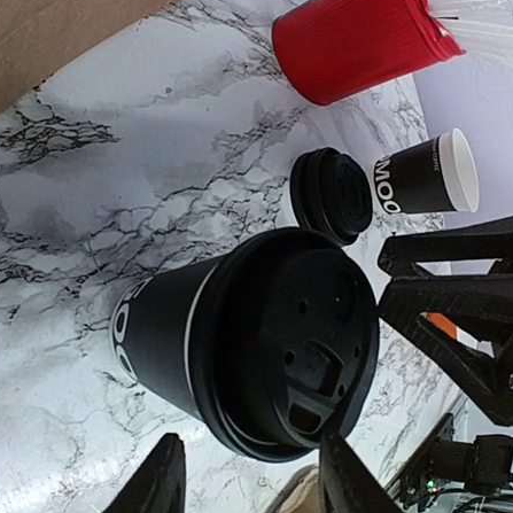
1. To put the black lid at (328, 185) at the cup, which way in the frame must it move? Select up or down.
[A] up
[B] down
[B] down
2. The gripper stays where it is. In which sideways direction in the picture should the black lid be moved to line up with it?
[A] right
[B] left
[B] left
3. The cup is fixed. To meet it, should the black lid go farther from the camera or closer to the camera? Select one of those two.
[A] farther
[B] closer
[B] closer
